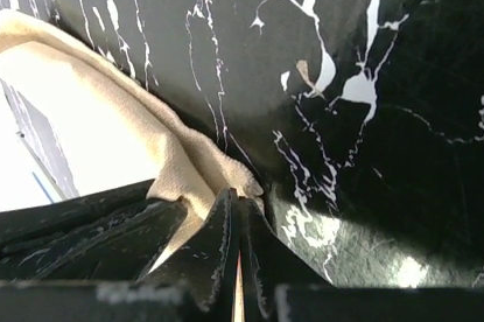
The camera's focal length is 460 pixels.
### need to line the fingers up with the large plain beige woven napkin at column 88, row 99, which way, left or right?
left

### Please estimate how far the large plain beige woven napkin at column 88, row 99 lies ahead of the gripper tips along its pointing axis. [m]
0.07

